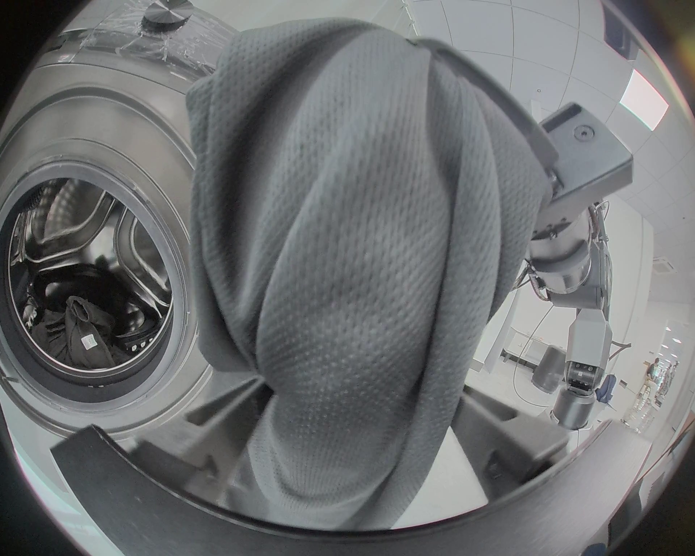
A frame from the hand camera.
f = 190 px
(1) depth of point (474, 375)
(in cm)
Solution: 127 centimeters
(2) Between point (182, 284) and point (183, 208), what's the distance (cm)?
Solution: 9 centimeters
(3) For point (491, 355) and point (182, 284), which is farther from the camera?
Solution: point (491, 355)
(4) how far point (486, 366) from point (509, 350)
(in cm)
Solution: 71 centimeters
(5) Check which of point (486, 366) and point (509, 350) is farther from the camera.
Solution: point (509, 350)
